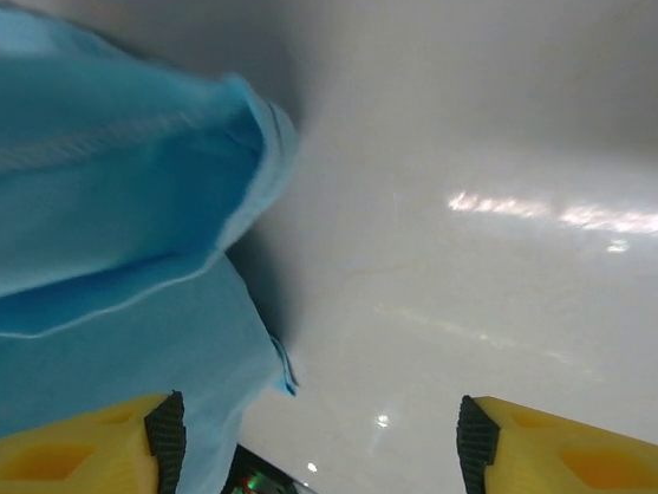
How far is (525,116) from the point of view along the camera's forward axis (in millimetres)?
109

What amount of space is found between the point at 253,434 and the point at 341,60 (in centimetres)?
33.6

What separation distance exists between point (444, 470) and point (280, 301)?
117mm

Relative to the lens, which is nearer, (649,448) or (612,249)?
(649,448)

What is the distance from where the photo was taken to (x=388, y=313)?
182 millimetres

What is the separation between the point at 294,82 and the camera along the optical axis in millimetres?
142

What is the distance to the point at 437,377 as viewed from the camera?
0.187 m

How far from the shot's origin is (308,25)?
128 mm

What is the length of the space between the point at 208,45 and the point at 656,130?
0.130 meters

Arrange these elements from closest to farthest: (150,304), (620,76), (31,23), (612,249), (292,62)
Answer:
(620,76)
(612,249)
(292,62)
(150,304)
(31,23)

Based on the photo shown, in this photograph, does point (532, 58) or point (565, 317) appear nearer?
point (532, 58)

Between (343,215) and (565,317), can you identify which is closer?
(565,317)

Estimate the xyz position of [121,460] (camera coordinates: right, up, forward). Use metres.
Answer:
(-0.030, -0.031, 0.065)

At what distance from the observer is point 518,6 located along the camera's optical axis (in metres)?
0.097

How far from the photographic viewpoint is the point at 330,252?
18.1 centimetres

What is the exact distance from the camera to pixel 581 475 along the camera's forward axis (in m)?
0.071

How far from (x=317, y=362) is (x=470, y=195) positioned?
0.464 feet

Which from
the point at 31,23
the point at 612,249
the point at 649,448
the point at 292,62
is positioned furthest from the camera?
the point at 31,23

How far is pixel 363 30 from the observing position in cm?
12.0

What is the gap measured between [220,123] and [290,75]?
0.087ft

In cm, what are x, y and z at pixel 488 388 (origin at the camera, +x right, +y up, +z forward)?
(5.9, -5.2, 17.2)

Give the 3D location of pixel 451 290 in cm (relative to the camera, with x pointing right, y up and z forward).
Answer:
(4.1, -1.4, 15.5)

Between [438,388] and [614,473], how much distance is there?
125 mm
